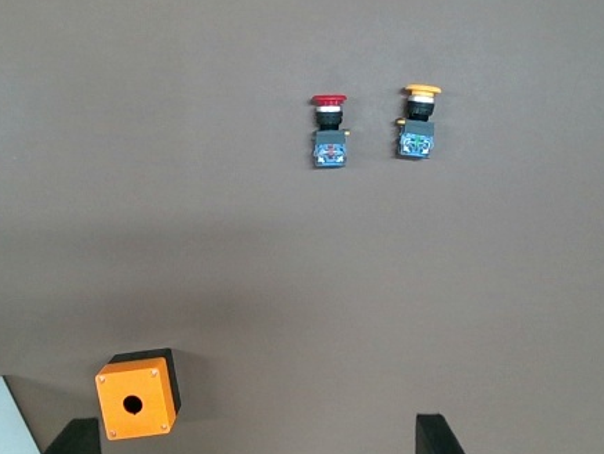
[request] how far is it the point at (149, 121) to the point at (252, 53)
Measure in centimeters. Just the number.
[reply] 13.8
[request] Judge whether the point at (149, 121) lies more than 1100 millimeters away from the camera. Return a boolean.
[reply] false
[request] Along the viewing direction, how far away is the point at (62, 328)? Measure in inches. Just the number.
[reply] 25.1
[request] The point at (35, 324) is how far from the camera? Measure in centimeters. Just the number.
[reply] 63.7
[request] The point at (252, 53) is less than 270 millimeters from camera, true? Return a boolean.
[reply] false
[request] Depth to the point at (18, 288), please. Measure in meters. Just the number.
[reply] 0.630
